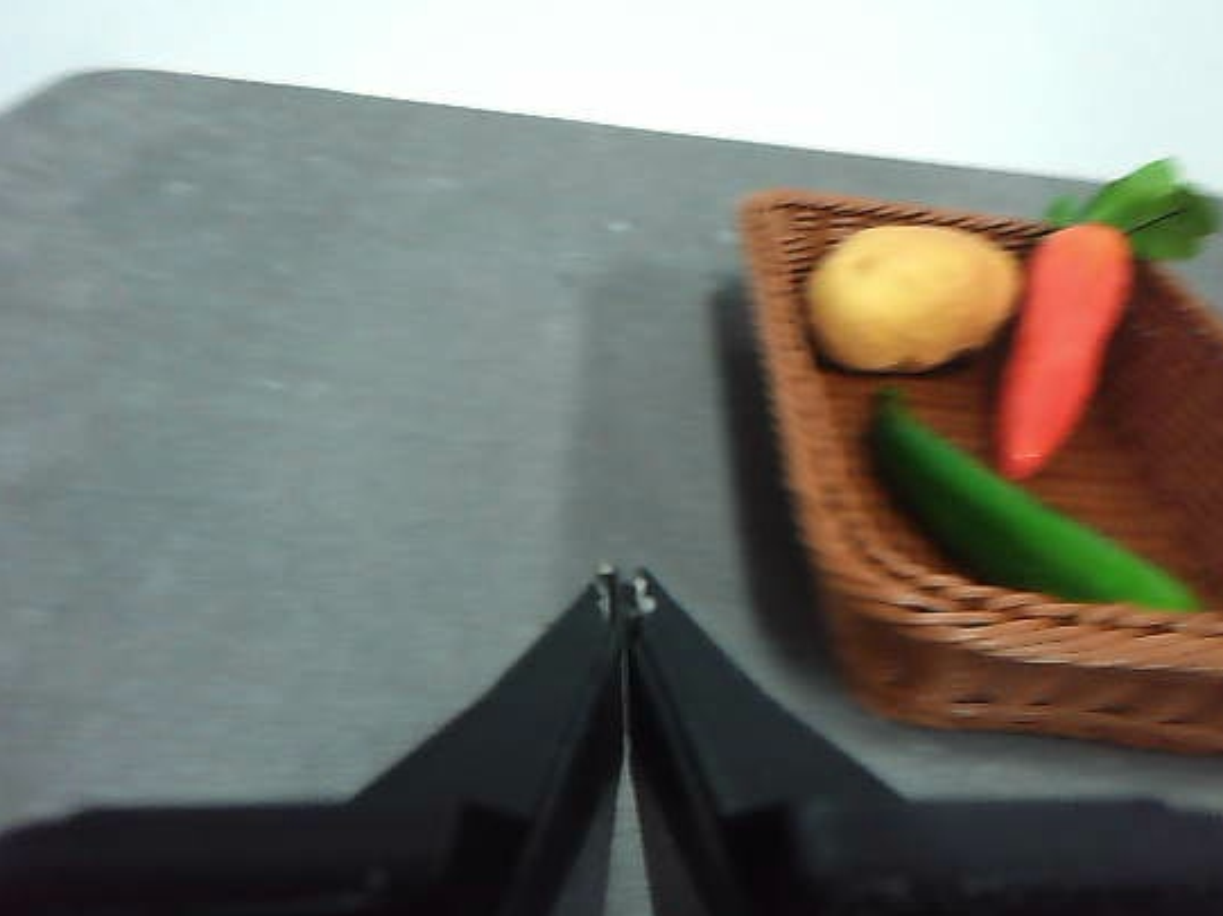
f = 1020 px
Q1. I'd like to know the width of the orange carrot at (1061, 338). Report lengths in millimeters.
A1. That'd be about 37 mm.

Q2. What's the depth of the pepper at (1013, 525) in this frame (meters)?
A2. It's roughly 0.314 m from the lens.

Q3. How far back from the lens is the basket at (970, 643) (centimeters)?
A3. 23.5 cm or so.

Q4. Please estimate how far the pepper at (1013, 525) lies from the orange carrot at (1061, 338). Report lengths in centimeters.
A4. Around 12.8 cm.

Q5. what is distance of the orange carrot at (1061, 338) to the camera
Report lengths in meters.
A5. Its depth is about 0.410 m.

